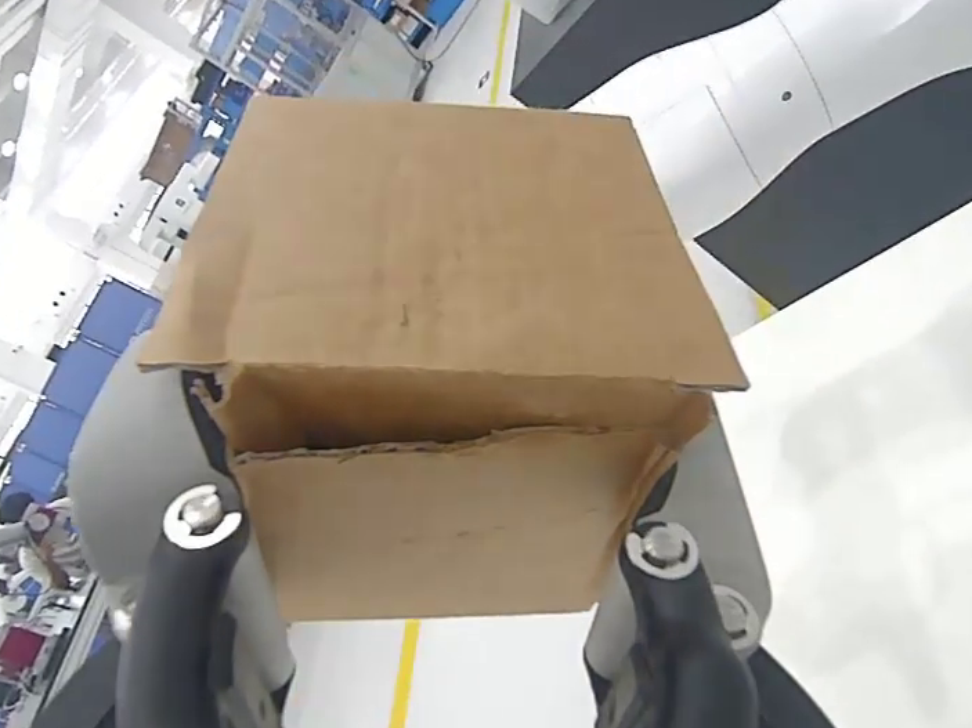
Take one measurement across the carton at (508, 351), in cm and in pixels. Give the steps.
True span ≈ 8.7 cm
Endpoints: (137, 365), (730, 344)
Span in pixels = √((730 - 137)² + (365 - 344)²) = 593 px
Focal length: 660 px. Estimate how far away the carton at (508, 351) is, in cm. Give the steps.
Distance = focal length × true span / span in pixels = 660 × 8.7 / 593 = 9.7 cm
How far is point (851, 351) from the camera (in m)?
0.646
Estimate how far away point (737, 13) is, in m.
1.005
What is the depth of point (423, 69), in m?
6.456
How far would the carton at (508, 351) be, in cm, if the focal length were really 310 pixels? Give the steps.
Distance = focal length × true span / span in pixels = 310 × 8.7 / 593 = 4.5 cm
